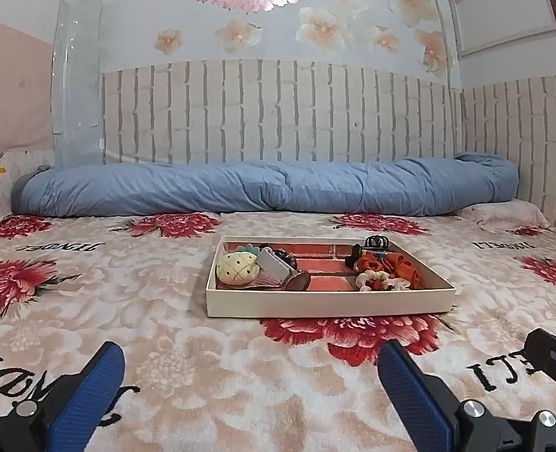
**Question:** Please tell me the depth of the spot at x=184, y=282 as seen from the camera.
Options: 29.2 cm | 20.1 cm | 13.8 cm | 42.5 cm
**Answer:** 42.5 cm

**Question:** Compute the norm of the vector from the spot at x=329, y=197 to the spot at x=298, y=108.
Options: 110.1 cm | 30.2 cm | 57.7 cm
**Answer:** 57.7 cm

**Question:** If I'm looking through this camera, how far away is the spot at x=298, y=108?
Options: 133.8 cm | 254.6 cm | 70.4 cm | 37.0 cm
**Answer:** 133.8 cm

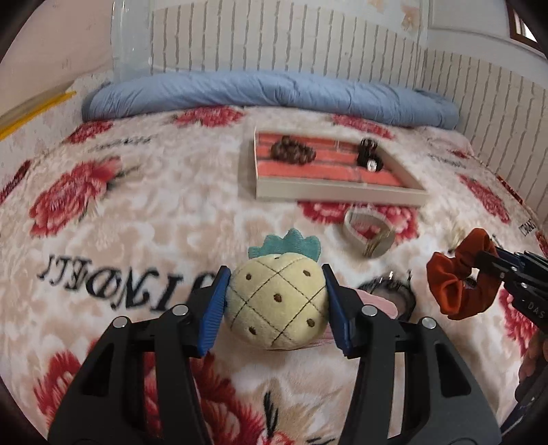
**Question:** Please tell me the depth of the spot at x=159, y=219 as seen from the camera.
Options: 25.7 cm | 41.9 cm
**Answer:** 25.7 cm

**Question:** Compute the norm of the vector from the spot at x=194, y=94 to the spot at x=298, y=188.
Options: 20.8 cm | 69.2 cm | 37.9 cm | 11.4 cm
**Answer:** 69.2 cm

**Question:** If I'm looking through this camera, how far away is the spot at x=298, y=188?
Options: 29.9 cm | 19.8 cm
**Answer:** 29.9 cm

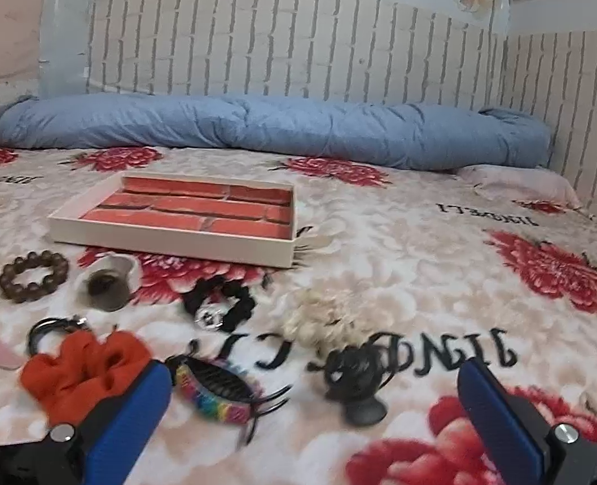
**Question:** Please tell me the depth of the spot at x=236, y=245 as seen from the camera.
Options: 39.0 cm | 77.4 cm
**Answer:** 39.0 cm

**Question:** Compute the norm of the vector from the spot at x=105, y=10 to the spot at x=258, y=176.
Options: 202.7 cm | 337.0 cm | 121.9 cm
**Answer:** 121.9 cm

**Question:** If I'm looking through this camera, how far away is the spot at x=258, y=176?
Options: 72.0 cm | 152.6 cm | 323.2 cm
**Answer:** 72.0 cm

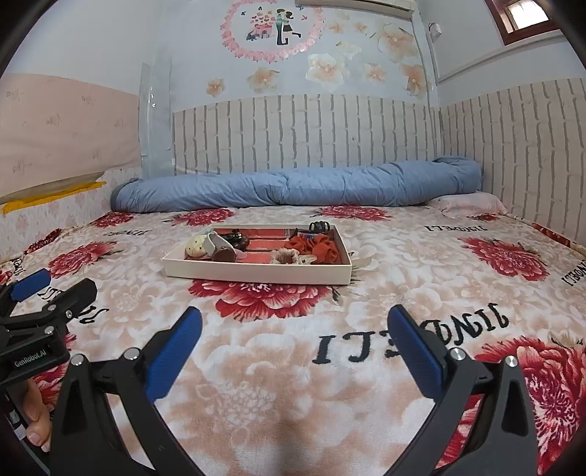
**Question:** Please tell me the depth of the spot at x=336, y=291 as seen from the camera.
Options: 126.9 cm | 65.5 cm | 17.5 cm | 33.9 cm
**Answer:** 33.9 cm

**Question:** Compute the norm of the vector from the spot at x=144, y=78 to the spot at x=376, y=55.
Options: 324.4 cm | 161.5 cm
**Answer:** 161.5 cm

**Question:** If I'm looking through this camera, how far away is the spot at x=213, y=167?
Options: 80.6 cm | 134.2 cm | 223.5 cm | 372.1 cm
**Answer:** 134.2 cm

